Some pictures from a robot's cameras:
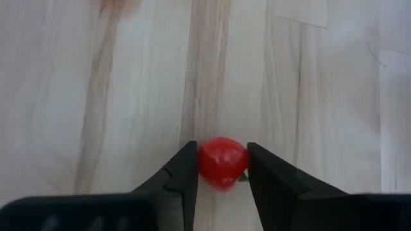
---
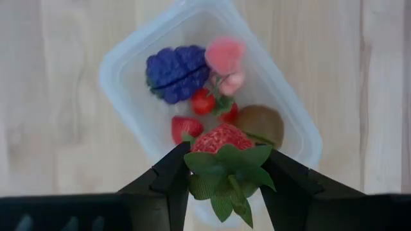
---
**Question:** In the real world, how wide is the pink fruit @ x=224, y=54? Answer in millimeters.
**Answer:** Around 30 millimetres.

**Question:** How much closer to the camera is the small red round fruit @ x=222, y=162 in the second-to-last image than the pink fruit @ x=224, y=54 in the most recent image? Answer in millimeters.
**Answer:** 74 millimetres.

